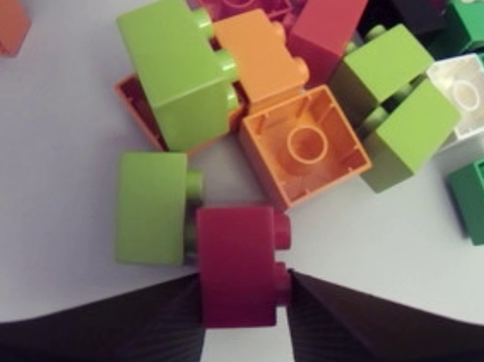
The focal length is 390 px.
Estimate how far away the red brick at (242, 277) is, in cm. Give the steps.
Actual span ≈ 3.1 cm
Edges: (242, 205), (242, 326)
Span in pixels = 326 - 205 = 121 px
Distance from the camera = focal length * actual span / span in pixels = 390 * 3.1 / 121 = 10.0 cm
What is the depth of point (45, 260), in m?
0.125
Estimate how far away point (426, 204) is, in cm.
14.4
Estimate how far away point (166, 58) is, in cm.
8.9
